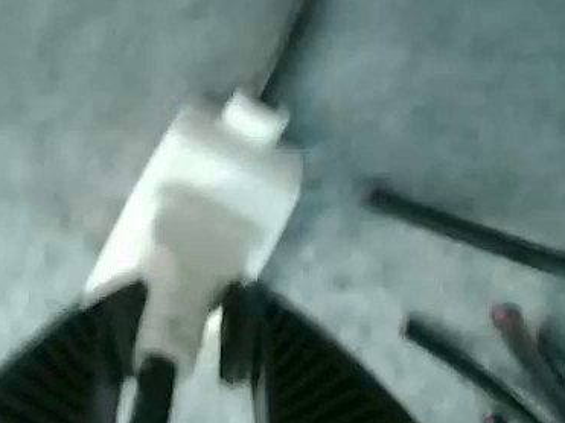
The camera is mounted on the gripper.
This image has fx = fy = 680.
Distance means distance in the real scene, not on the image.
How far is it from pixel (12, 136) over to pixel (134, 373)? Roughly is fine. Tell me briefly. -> That's roughly 5 centimeters.
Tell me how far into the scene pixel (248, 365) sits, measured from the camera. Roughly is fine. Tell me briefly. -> Its depth is about 11 centimeters.
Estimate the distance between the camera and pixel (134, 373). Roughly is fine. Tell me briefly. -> Close to 11 centimeters.
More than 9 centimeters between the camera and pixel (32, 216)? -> yes
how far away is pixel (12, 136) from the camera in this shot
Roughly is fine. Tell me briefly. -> About 12 centimeters.
